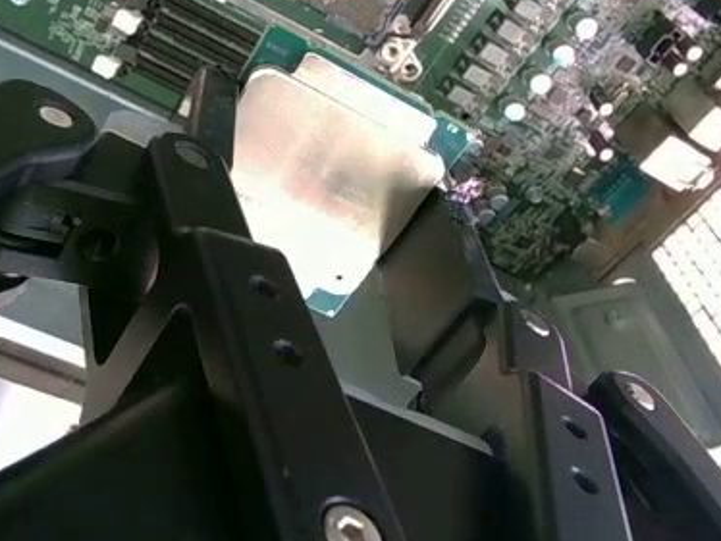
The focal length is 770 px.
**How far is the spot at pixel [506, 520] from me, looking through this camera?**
About 8.7 cm

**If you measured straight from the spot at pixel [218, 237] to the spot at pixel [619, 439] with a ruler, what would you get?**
About 6.6 cm

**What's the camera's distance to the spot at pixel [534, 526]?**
About 8.1 cm

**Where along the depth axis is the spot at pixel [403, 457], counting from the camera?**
About 8.7 cm

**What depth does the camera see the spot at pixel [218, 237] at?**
About 9.0 cm

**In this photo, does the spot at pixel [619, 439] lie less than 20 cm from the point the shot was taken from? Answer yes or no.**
Yes

